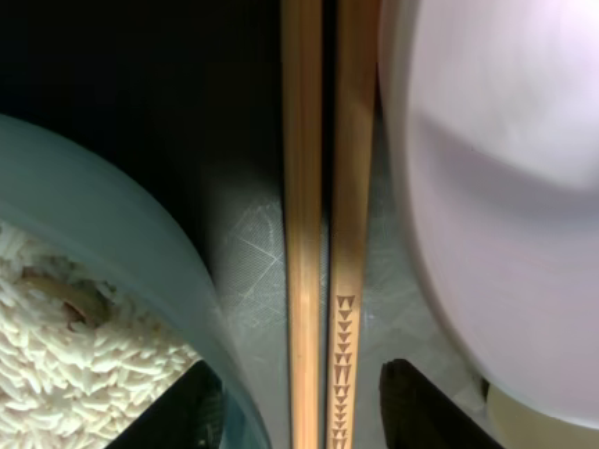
measured depth of the chopsticks at (350, 185) = 9.4 cm.
camera depth of pixel (39, 282) = 9.0 cm.
pixel (361, 352) camera distance = 12.1 cm.
depth reading for pixel (510, 119) = 9.4 cm.
pixel (355, 185) z distance from camera = 9.4 cm.
distance camera to pixel (509, 216) = 10.4 cm.
estimated 3D distance, pixel (555, 435) to the chopsticks at (350, 185) = 7.7 cm.
